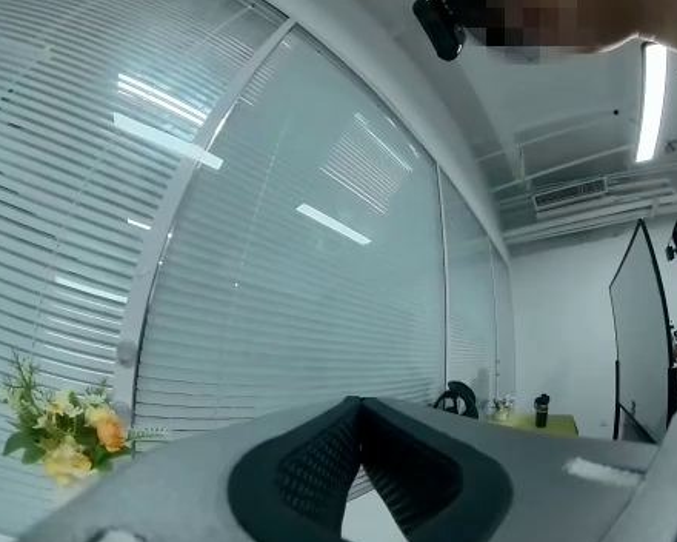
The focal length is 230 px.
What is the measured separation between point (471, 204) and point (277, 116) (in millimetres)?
1663

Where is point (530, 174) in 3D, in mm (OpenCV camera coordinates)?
(2365, -1257, 2281)

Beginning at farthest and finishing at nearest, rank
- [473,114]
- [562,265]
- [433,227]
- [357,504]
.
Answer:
1. [562,265]
2. [473,114]
3. [433,227]
4. [357,504]

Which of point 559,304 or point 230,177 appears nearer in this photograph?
point 230,177

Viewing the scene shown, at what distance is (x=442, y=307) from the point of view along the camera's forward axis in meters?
1.010

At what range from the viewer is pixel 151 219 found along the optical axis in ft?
1.173

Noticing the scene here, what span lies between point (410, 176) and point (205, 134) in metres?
0.893

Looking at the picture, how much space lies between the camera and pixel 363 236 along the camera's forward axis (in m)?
0.741

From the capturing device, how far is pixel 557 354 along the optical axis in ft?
6.137

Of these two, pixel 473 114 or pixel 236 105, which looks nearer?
pixel 236 105

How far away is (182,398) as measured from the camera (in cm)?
33.5

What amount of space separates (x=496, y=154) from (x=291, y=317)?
2.964 m

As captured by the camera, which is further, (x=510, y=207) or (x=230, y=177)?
(x=510, y=207)

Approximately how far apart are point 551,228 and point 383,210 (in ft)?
8.814

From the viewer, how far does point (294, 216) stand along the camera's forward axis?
583 millimetres

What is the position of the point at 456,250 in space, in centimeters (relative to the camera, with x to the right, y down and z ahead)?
(68.3, -12.9, 125.5)

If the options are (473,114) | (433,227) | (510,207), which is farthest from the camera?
(510,207)

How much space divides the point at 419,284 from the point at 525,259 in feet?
8.821

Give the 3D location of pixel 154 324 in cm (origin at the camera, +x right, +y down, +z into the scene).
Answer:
(-31.5, 8.5, 33.6)

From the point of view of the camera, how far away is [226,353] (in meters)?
0.410

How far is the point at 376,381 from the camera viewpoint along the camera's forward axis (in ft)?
2.115

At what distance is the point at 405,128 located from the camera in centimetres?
114.5

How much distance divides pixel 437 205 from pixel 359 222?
2.308 feet
